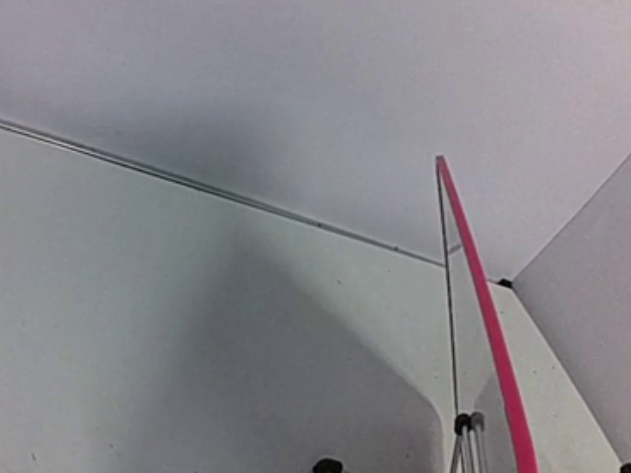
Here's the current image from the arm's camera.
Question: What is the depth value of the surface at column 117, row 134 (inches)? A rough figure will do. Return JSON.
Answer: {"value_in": 24}

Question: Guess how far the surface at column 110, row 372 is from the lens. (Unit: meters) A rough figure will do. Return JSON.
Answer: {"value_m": 0.39}

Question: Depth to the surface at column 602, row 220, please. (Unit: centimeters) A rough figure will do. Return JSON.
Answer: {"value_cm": 96}

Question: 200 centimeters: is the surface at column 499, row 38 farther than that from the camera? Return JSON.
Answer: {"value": false}

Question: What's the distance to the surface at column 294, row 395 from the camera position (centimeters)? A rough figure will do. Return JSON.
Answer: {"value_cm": 48}

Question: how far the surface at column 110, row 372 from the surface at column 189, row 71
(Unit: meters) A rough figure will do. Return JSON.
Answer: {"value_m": 0.34}

